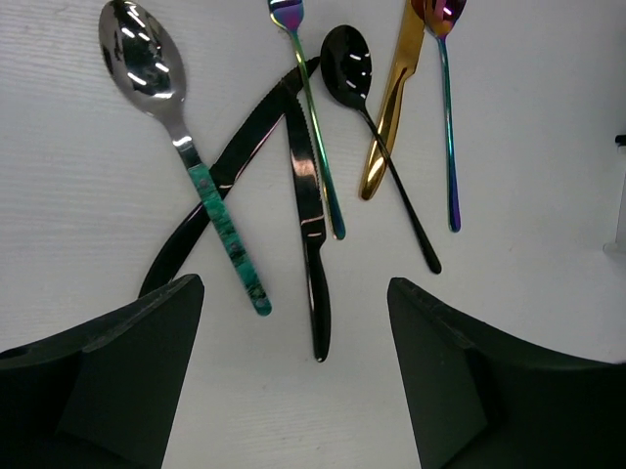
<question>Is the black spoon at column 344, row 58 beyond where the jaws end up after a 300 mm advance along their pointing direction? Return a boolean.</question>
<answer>False</answer>
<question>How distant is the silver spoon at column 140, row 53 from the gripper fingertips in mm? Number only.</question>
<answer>161</answer>
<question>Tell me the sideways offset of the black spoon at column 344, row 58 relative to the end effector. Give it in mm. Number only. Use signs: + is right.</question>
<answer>28</answer>
